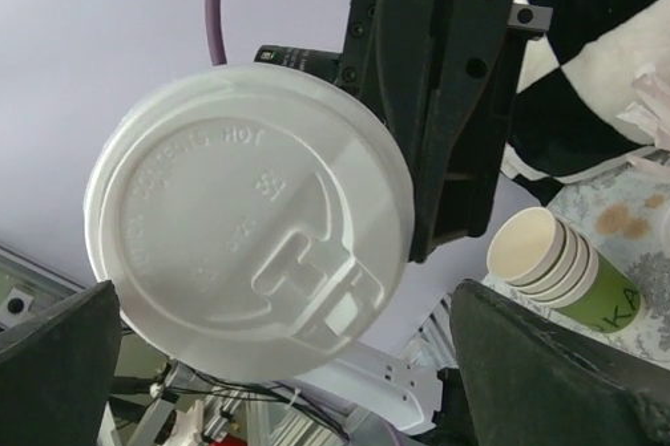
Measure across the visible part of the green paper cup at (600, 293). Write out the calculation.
Actual span ≈ 6.5 cm
Edge pixels: (584, 322), (616, 269)
Span in pixels = √((616 − 584)² + (322 − 269)²) = 62 px
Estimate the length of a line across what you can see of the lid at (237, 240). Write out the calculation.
Actual span ≈ 8.4 cm
Edge pixels: (179, 358), (319, 79)
Span in pixels = √((319 − 179)² + (358 − 79)²) = 312 px
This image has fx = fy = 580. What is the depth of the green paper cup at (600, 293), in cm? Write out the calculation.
Distance = focal length × actual span / span in pixels = 580 × 6.5 / 62 = 60.8 cm
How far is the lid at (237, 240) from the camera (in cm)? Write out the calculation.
Distance = focal length × actual span / span in pixels = 580 × 8.4 / 312 = 15.6 cm
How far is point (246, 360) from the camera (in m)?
0.159
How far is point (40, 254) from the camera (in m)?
0.851
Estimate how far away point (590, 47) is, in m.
0.593
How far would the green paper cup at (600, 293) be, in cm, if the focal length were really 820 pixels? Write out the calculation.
Distance = focal length × actual span / span in pixels = 820 × 6.5 / 62 = 86.0 cm
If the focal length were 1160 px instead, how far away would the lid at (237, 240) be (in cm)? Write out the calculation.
Distance = focal length × actual span / span in pixels = 1160 × 8.4 / 312 = 31.2 cm
